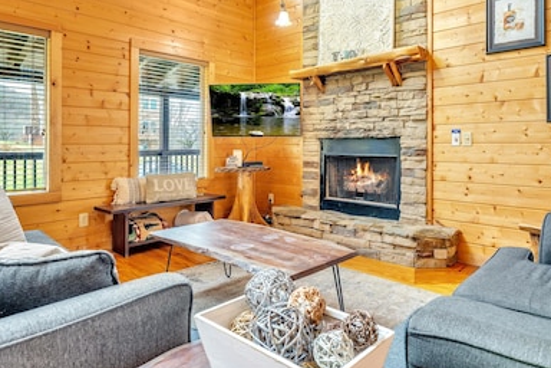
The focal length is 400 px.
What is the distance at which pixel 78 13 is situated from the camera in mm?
3495

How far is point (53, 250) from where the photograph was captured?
1245 millimetres

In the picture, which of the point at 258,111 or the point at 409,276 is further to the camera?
the point at 258,111

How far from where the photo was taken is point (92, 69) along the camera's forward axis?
3646 millimetres

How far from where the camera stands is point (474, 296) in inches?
66.2

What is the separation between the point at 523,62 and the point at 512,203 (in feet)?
3.65

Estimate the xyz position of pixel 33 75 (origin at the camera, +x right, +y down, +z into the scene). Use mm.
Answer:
(-2074, -947, 3405)

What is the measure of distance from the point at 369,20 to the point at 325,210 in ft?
6.67

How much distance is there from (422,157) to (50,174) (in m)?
3.28

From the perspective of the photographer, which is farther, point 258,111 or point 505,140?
point 258,111

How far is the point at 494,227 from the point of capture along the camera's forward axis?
329 cm

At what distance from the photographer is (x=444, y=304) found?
146cm

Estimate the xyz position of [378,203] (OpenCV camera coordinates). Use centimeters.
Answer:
(103, 17, 398)

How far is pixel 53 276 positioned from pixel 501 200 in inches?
127

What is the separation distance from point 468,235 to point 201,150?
2.95m

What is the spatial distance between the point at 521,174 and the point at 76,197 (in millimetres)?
3774

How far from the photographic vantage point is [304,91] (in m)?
4.48

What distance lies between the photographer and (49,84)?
343cm

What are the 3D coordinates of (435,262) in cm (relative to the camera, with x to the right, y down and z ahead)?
(135, 64, 341)

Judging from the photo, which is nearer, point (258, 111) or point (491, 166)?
point (491, 166)

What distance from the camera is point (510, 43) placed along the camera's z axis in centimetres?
301
